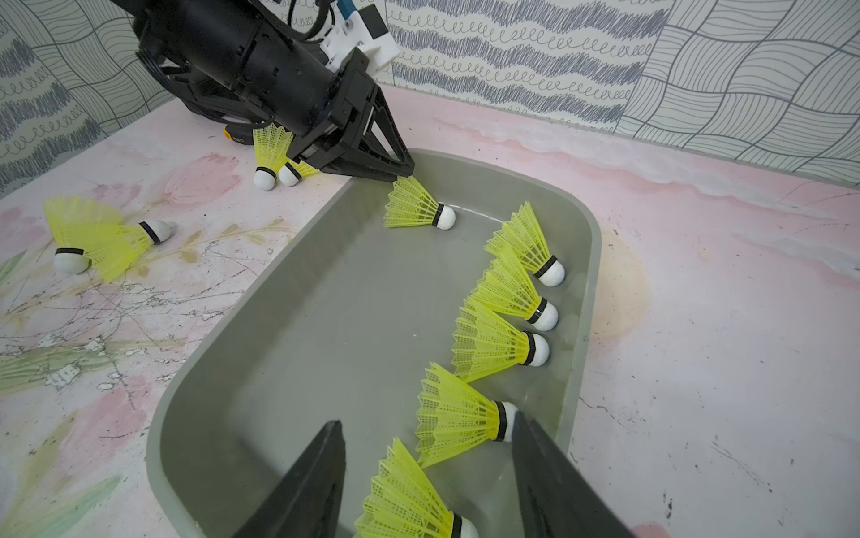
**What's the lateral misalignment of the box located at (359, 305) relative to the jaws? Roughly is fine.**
left: 7cm

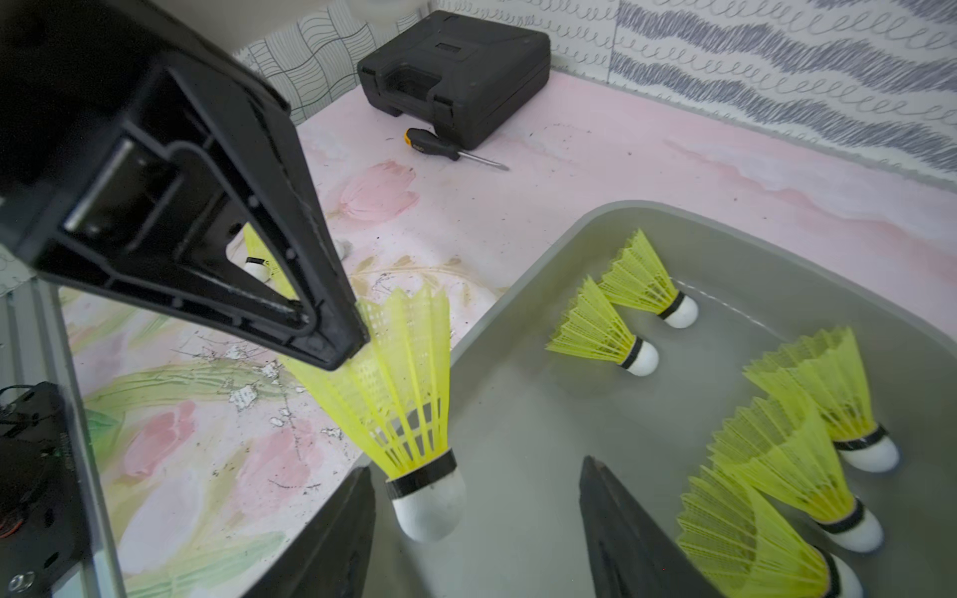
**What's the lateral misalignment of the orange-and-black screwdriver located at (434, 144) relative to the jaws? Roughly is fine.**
left: 6cm

